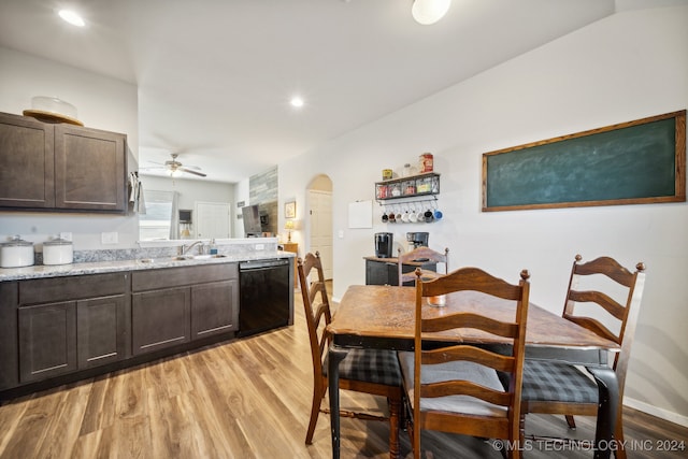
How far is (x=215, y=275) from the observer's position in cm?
264

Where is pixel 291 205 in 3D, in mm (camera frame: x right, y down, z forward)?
(-1151, -522, 5531)

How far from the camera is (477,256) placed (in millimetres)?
2533

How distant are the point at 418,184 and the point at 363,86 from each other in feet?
4.10

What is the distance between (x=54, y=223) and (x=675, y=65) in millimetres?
4920

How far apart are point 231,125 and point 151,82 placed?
1.18 m

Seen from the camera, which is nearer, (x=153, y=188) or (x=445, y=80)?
(x=445, y=80)

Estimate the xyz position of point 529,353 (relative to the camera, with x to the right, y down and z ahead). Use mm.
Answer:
(757, 504, 1022)

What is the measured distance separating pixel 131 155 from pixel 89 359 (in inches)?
76.9

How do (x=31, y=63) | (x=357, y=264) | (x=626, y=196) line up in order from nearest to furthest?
(x=626, y=196)
(x=31, y=63)
(x=357, y=264)

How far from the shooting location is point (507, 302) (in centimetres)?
153

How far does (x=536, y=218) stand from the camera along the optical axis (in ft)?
7.09

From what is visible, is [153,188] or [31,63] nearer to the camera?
[31,63]

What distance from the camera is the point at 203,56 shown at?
2.24 metres

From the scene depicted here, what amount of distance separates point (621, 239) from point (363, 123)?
3040 mm

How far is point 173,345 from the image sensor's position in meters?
2.40

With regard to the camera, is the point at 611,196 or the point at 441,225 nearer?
the point at 611,196

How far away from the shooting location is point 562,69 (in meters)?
2.01

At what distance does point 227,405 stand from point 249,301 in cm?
120

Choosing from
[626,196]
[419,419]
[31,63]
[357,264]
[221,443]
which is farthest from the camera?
[357,264]

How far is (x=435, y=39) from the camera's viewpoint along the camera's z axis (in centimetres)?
204

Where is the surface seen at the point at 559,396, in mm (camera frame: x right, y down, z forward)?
(968, 749, 1126)

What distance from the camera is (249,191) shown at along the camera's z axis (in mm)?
7688
